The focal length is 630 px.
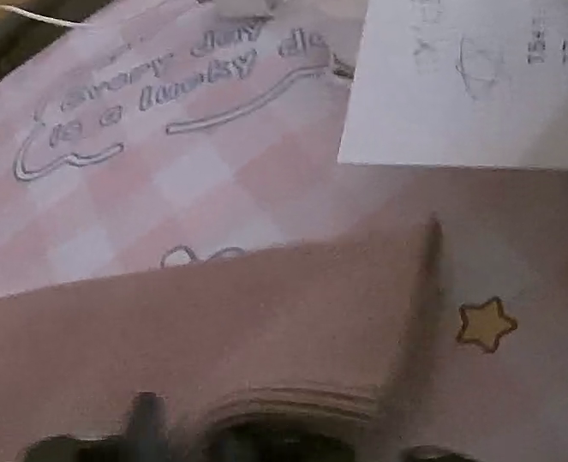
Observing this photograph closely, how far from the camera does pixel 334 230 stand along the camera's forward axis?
197mm

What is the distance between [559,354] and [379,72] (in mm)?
88

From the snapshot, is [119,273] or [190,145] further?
[190,145]

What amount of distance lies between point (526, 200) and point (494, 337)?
0.146ft

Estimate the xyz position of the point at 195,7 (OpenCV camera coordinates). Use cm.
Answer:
(-4.3, -11.7, 31.7)

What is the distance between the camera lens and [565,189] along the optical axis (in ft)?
0.571

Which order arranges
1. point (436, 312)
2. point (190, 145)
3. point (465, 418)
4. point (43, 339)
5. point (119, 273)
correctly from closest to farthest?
point (465, 418), point (436, 312), point (43, 339), point (119, 273), point (190, 145)

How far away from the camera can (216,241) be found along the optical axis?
0.699 ft

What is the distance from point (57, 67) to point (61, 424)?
24.4 centimetres

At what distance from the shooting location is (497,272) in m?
0.168

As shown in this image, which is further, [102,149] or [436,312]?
[102,149]

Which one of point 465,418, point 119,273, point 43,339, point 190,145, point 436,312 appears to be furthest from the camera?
point 190,145

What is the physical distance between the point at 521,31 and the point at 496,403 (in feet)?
0.287

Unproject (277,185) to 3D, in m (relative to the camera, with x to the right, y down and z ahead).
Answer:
(-0.002, -0.015, 0.218)

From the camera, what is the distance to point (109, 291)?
0.199 m

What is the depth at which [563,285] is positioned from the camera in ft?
0.517

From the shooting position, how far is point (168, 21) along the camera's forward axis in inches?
12.56

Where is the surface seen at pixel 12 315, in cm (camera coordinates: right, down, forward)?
(-9.7, 3.1, 21.5)

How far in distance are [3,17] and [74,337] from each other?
0.274 metres

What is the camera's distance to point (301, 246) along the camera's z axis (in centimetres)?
18.9

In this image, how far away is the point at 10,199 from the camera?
0.914ft

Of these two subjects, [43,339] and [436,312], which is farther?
[43,339]

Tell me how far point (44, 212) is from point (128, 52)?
103 millimetres
